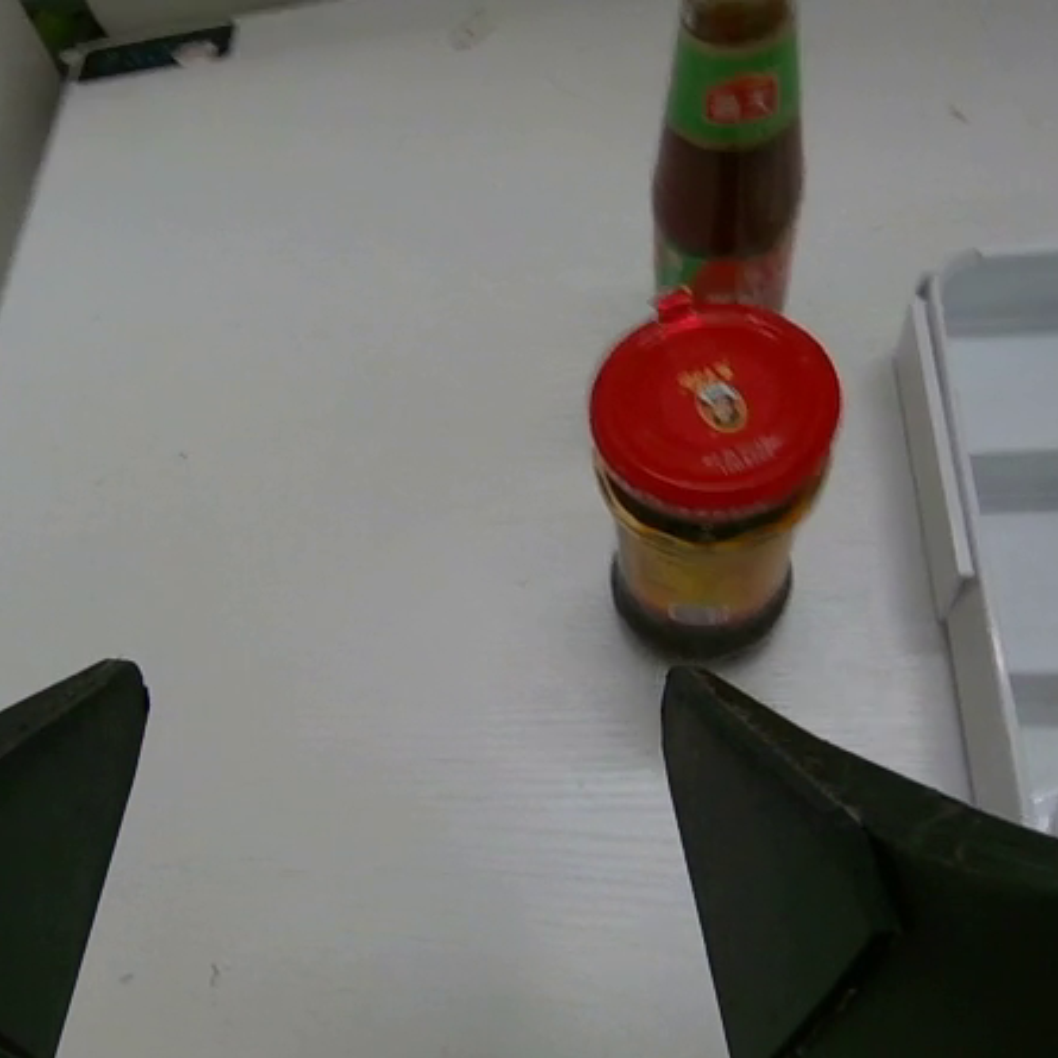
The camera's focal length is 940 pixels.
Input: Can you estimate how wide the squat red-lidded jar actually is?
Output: Somewhere near 6.0 cm.
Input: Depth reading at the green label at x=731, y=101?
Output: I'd estimate 28.2 cm.
